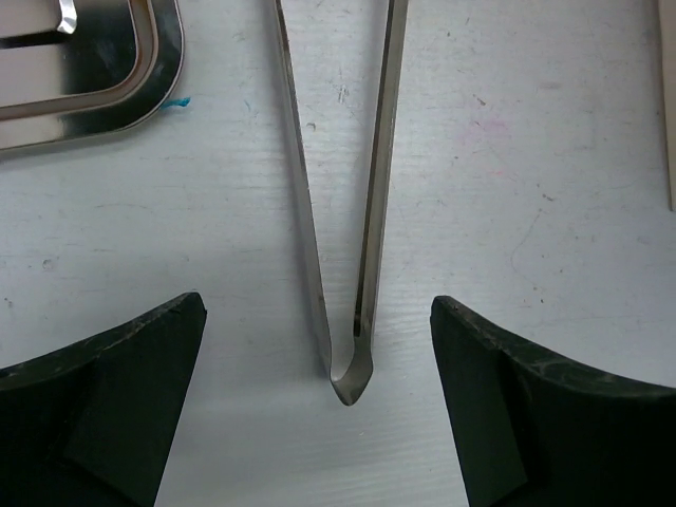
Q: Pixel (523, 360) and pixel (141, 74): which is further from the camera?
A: pixel (141, 74)
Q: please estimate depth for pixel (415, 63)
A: approximately 187 mm
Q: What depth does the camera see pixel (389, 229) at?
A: approximately 191 mm
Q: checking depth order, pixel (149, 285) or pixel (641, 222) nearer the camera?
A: pixel (149, 285)
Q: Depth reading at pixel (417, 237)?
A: approximately 194 mm
